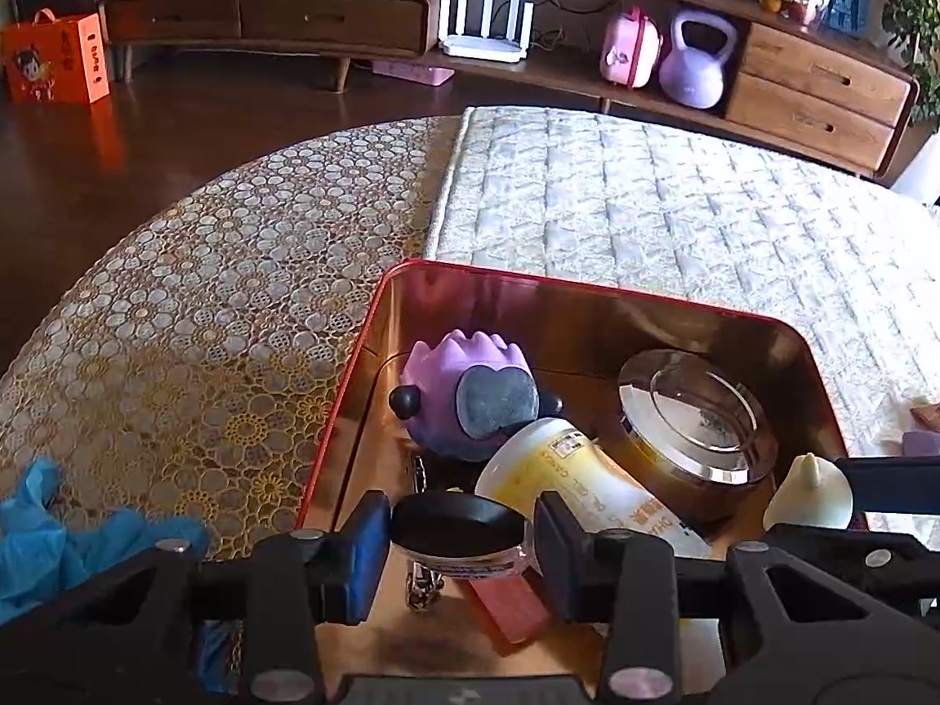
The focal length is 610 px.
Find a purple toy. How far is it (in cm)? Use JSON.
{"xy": [465, 394], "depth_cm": 20.7}
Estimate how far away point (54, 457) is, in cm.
23.6
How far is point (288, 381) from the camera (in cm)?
28.3
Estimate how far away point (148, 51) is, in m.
1.822
